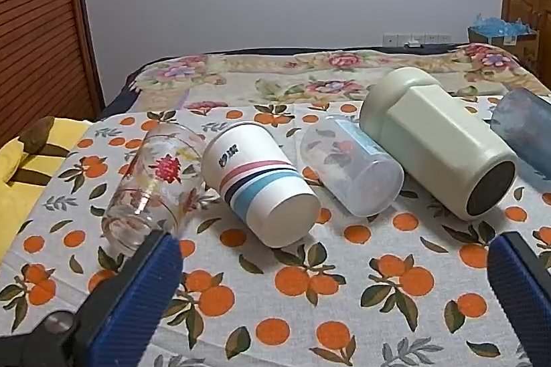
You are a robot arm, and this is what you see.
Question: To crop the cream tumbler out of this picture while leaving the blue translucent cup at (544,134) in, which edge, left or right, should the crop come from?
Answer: Left.

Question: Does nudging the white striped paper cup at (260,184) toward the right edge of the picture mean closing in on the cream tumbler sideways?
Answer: Yes.

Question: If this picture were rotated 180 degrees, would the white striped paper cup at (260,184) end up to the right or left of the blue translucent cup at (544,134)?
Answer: Right.

